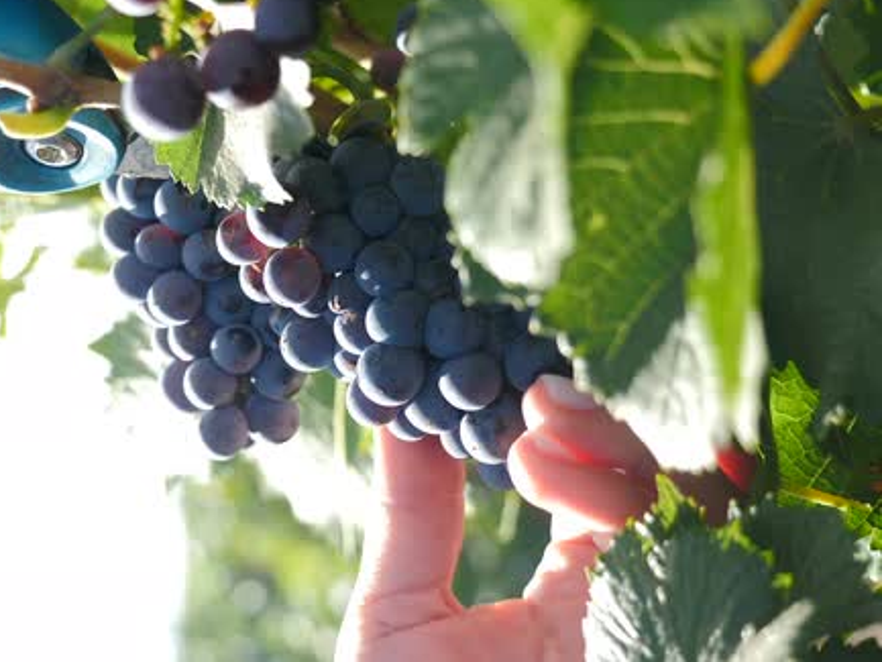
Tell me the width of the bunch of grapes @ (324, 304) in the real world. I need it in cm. Maybe 7.7 centimeters.
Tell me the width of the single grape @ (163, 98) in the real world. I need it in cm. Maybe 1.6 centimeters.
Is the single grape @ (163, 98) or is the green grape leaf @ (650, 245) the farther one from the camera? The single grape is the farther one.
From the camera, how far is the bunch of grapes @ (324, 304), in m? It's about 0.523 meters away.
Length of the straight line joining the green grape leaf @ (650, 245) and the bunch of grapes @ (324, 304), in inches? Roughly 6.8 inches.
